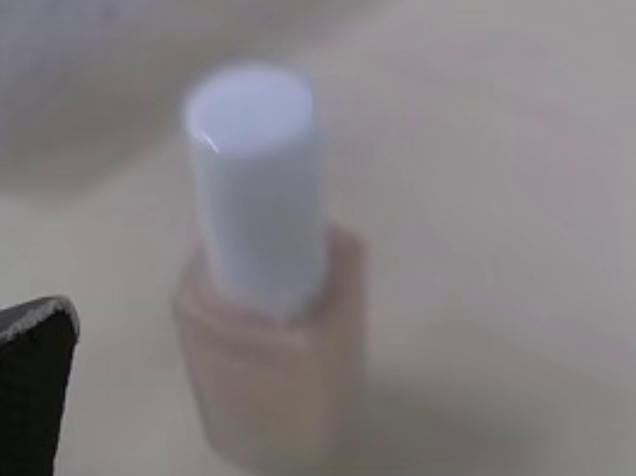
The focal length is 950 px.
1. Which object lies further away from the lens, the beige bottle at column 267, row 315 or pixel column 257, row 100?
the beige bottle at column 267, row 315
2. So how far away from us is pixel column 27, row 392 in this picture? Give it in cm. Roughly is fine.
approximately 8 centimeters
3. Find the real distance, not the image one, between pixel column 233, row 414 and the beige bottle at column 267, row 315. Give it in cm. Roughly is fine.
approximately 4 centimeters
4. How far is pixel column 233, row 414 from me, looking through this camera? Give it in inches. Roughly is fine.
approximately 9 inches
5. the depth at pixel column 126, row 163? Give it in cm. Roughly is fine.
approximately 31 centimeters
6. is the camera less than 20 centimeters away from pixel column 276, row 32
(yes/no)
no
